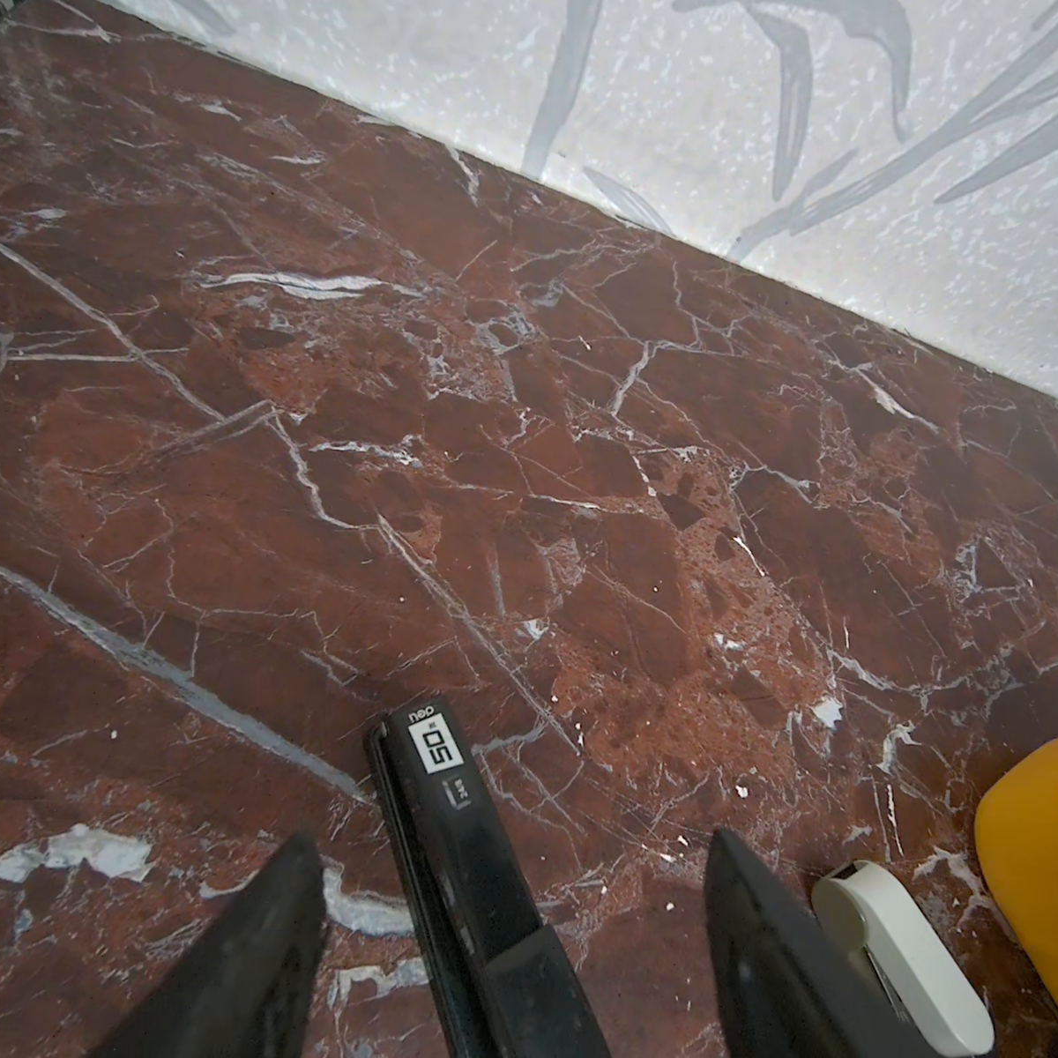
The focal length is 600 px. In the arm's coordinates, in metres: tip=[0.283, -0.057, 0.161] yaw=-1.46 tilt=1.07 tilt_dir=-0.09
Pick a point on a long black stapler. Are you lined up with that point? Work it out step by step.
Long black stapler: at (465, 871)
Where the gripper would land if lowered straight down: (367, 908)
Error right in the picture: about 0.024 m
Error up in the picture: about 0.008 m
Picture right, in the arm's axes = (cos(yaw), sin(yaw)) = (cos(-1.46), sin(-1.46)) = (0.111, -0.994)
Picture up, in the arm's axes = (-sin(yaw), cos(yaw)) = (0.994, 0.111)
Move = error right * picture right + error up * picture up = 0.024 * (0.111, -0.994) + 0.008 * (0.994, 0.111) = (0.011, -0.023) m
Goal = tip + move = (0.283, -0.057) + (0.011, -0.023) = (0.294, -0.080) m
Length of the move = sqrt(0.011^2 + (-0.023)^2) = 0.025 m
Lined up (within 0.02 m)? 0.025 >= 0.02, so no
